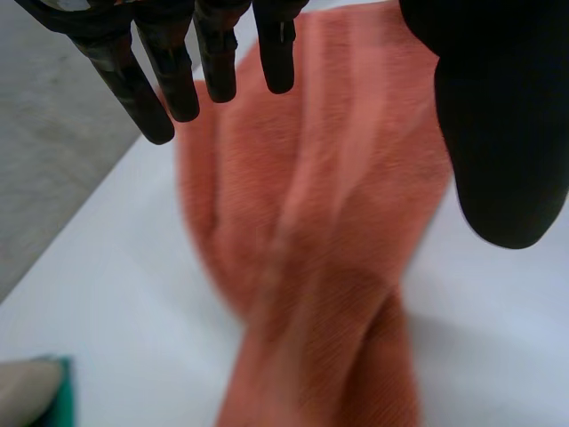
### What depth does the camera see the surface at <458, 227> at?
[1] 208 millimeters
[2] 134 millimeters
[1]

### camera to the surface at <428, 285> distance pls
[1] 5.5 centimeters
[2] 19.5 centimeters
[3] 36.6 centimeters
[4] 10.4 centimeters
[2]

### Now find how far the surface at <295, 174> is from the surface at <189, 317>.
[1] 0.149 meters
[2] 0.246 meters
[1]

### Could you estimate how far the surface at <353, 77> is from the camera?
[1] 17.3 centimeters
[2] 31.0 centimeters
[2]

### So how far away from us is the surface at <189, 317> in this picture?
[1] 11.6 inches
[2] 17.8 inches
[1]

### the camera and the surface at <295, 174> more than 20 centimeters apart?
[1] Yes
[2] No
[1]

